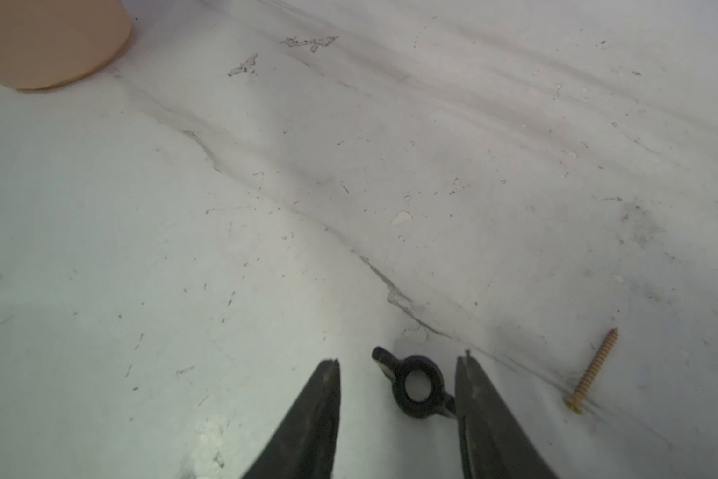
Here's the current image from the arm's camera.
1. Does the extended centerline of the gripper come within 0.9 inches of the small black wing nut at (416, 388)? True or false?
False.
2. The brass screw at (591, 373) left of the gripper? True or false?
False.
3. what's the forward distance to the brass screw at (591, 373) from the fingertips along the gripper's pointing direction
2.1 centimetres.
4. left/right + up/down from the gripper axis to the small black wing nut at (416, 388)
Right by 1.1 centimetres, then down by 3.8 centimetres.
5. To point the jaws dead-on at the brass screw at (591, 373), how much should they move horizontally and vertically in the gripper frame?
Right by 8.1 centimetres, then down by 3.1 centimetres.
